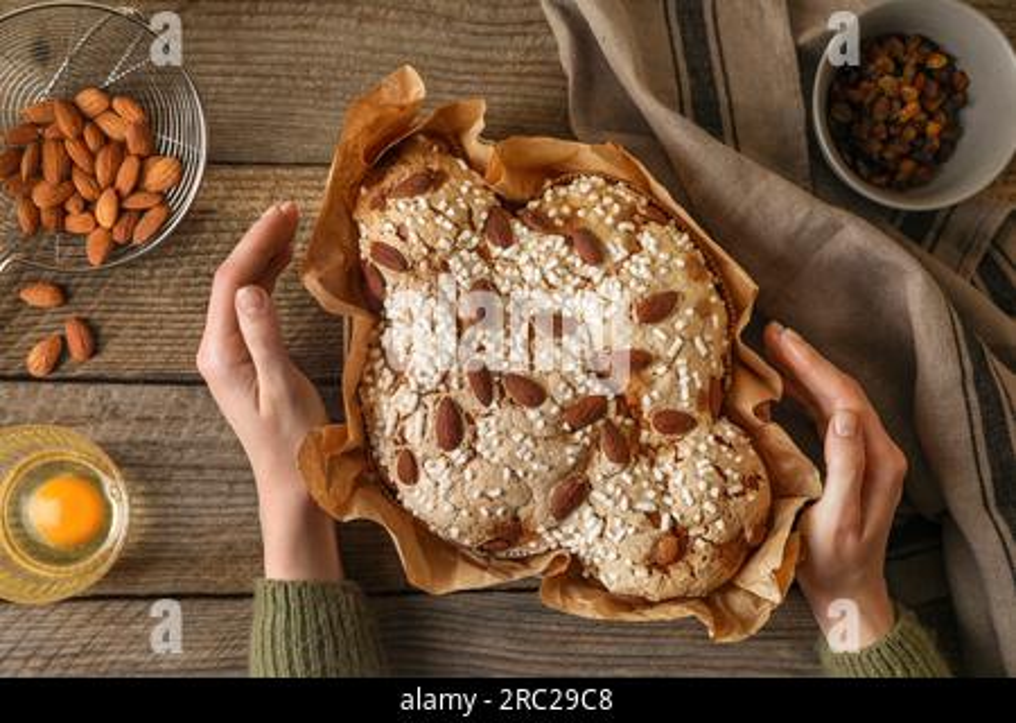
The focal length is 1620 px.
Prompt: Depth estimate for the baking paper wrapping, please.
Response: 77.7 centimetres

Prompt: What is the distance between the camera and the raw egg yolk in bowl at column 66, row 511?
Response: 82.4 centimetres

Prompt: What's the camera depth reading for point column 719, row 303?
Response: 76.1 centimetres

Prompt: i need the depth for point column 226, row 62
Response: 84.2 centimetres

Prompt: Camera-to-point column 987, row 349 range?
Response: 80.8 centimetres

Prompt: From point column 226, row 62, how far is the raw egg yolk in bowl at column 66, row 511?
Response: 24.5 centimetres

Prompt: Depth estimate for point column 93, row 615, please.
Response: 83.4 centimetres

